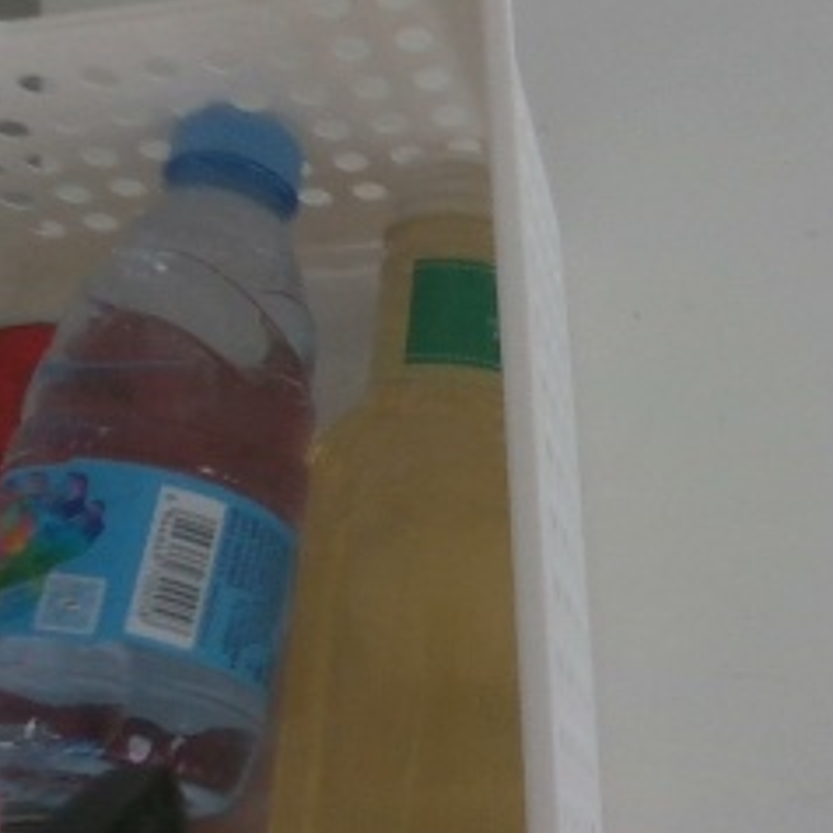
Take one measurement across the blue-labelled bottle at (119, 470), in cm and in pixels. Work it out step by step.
Actual size ≈ 5.9 cm
Edges: (10, 455), (301, 497)
Size in the image = √((301 − 10)² + (497 − 455)²) = 294 px
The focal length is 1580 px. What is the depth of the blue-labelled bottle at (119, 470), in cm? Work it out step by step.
Distance = focal length × actual size / size in the image = 1580 × 5.9 / 294 = 31.7 cm
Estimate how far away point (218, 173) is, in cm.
36.7
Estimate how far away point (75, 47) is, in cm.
34.9
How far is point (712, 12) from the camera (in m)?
0.453
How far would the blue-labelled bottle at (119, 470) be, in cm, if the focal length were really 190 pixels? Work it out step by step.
Distance = focal length × actual size / size in the image = 190 × 5.9 / 294 = 3.8 cm
